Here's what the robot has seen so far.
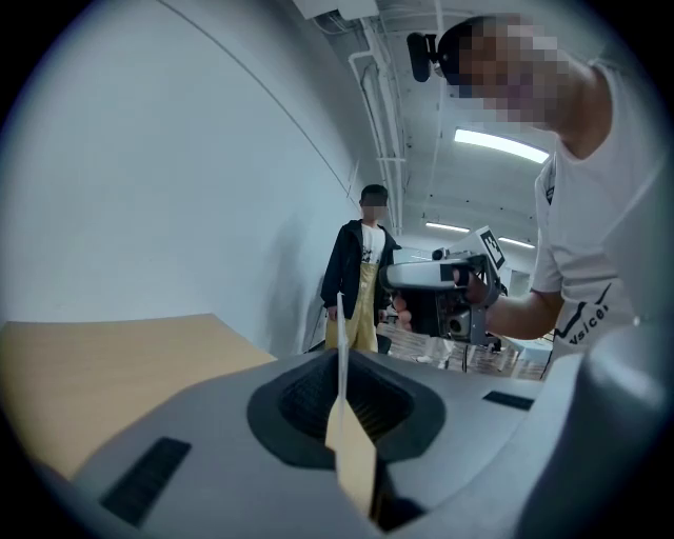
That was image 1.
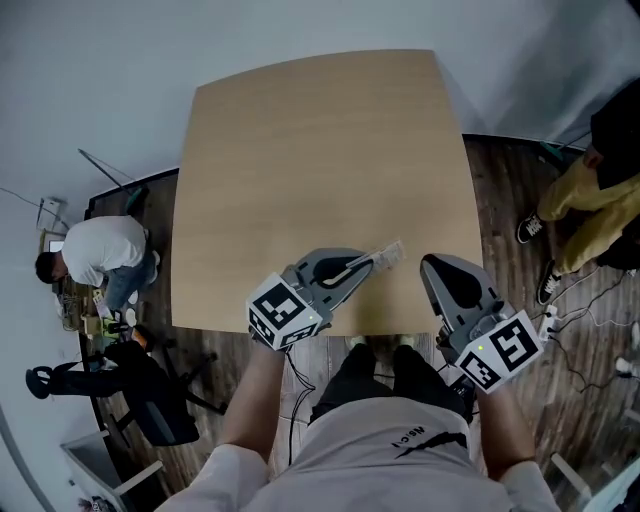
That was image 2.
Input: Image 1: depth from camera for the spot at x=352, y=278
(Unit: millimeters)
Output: 1045mm
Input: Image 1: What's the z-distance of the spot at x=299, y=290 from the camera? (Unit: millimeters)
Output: 1471mm
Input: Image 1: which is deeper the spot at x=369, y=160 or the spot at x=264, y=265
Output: the spot at x=369, y=160
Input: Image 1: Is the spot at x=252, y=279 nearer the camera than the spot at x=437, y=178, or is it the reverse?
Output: the spot at x=252, y=279
